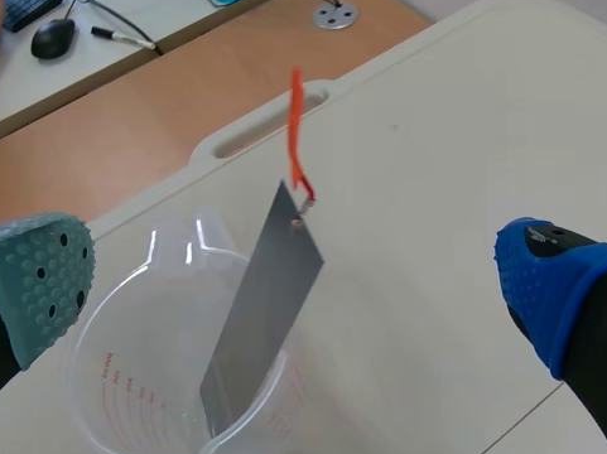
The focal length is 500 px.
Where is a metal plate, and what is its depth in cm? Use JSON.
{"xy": [335, 18], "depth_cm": 81.8}
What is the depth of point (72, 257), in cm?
10.3
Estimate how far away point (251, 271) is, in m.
0.213
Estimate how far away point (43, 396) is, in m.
0.286
